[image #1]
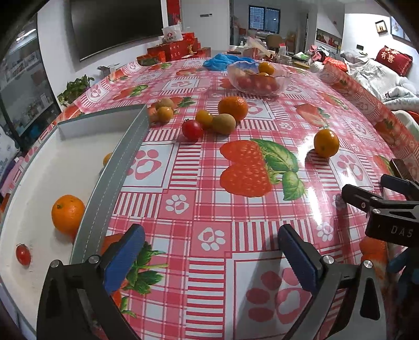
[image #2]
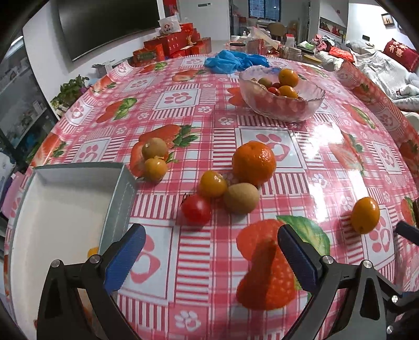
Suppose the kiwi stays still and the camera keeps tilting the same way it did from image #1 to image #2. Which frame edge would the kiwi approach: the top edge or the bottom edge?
the bottom edge

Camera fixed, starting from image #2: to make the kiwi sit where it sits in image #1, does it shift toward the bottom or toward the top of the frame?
toward the top

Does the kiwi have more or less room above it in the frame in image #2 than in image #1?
more

